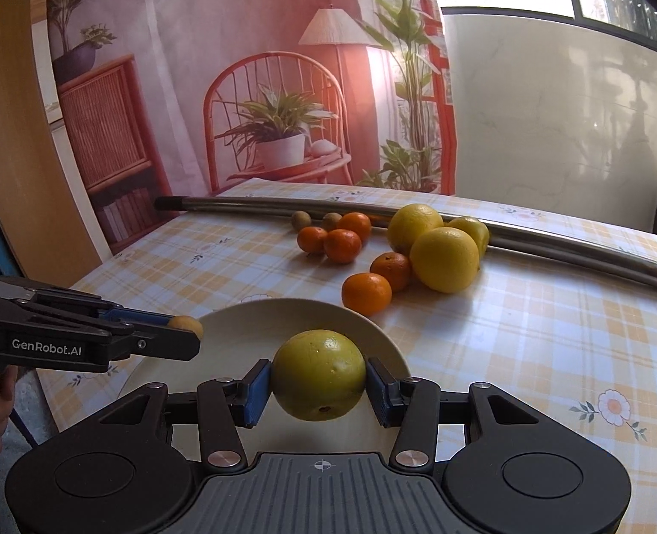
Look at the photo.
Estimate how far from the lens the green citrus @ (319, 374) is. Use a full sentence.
Relative to the camera, the green citrus @ (319, 374) sits at a depth of 11.7 cm.
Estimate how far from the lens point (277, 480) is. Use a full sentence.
Relative to the camera, point (277, 480) sits at a depth of 4.9 cm.
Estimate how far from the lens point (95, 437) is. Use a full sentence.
Relative to the camera, point (95, 437) sits at a depth of 5.1 cm.
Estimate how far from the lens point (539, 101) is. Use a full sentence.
Relative to the camera, point (539, 101) sits at a depth of 94.9 cm.
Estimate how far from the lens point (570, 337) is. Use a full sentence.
Relative to the camera, point (570, 337) sits at a depth of 19.6 cm.
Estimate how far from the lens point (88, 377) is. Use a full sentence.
Relative to the camera, point (88, 377) sits at a depth of 23.0 cm.
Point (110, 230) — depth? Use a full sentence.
Measured from the camera, point (110, 230) is 67.1 cm away.
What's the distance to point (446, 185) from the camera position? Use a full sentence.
Measured from the camera, point (446, 185) is 118.3 cm away.
